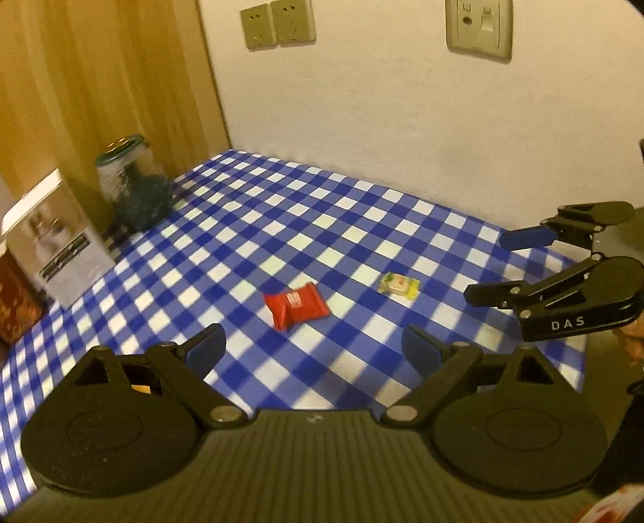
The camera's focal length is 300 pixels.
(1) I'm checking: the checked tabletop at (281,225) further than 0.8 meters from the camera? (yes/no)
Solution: no
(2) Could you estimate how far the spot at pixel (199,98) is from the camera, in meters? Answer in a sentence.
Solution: From where the picture was taken, the spot at pixel (199,98) is about 0.590 meters away.
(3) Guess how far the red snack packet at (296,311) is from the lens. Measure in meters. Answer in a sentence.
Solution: The depth of the red snack packet at (296,311) is 0.318 meters.
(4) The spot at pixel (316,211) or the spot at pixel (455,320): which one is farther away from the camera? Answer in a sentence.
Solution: Comparing the spot at pixel (455,320) and the spot at pixel (316,211), the more distant object is the spot at pixel (316,211).
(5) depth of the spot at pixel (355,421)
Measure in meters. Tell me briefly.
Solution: The spot at pixel (355,421) sits 0.058 meters from the camera.
